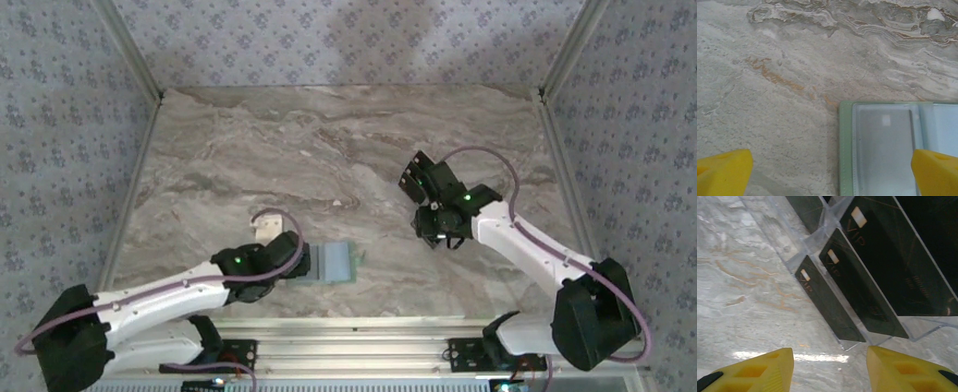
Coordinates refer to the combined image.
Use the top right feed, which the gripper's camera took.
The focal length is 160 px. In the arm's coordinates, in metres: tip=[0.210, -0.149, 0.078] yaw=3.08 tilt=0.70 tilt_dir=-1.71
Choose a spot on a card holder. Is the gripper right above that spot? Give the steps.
Card holder: at (880, 151)
Spot straight below the gripper: (826, 151)
Gap right in the image ≈ 0.050 m
Gap up in the image ≈ 0.000 m
Image right, in the arm's axes = (cos(yaw), sin(yaw)) = (cos(3.08), sin(3.08)) = (-0.998, 0.062)
Image up, in the arm's axes = (-sin(yaw), cos(yaw)) = (-0.062, -0.998)
Move = gap right × image right + gap up × image up = 0.050 × (-0.998, 0.062) + 0.000 × (-0.062, -0.998) = (-0.050, 0.003) m
Goal = tip + move = (0.210, -0.149) + (-0.050, 0.003) = (0.160, -0.146) m
Length of the move = √((-0.050)² + 0.003²) = 0.050 m
Lined up (within 0.02 m)? 0.050 ≥ 0.02, so no
